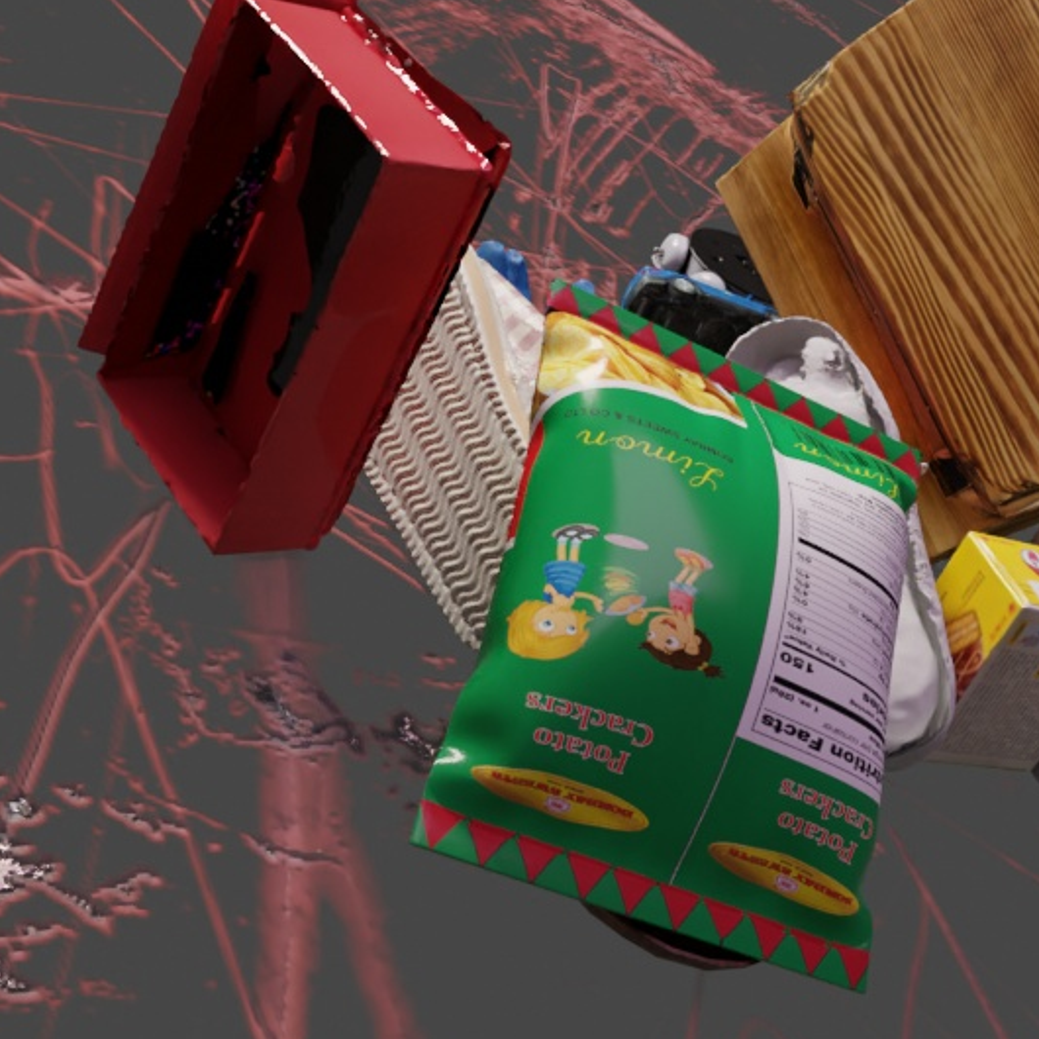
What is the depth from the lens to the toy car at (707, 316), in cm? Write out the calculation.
Opposite edges: (632, 278), (765, 322)
Physical span parallel to the image plane ~ 9.1 cm
Span in the image = sqrt((765 - 632)**2 + (322 - 278)**2) = 140 px
Focal length ~ 1800 px
Depth = focal length * physical span / span in the image = 1800 * 9.1 / 140 = 117.0 cm
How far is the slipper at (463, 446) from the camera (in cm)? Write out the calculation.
Opposite edges: (471, 248), (473, 646)
Physical span parallel to the image plane ~ 19.0 cm
Span in the image = sqrt((473 - 471)**2 + (646 - 248)**2) = 398 px
Depth = focal length * physical span / span in the image = 1800 * 19.0 / 398 = 85.9 cm
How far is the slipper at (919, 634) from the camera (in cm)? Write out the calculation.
Opposite edges: (773, 317), (942, 732)
Physical span parallel to the image plane ~ 22.6 cm
Span in the image = sqrt((942 - 773)**2 + (732 - 317)**2) = 448 px
Depth = focal length * physical span / span in the image = 1800 * 22.6 / 448 = 90.8 cm
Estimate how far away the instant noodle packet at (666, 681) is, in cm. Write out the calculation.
Opposite edges: (756, 378), (616, 916)
Physical span parallel to the image plane ~ 22.7 cm
Span in the image = sqrt((756 - 616)**2 + (916 - 378)**2) = 556 px
Depth = focal length * physical span / span in the image = 1800 * 22.7 / 556 = 73.5 cm
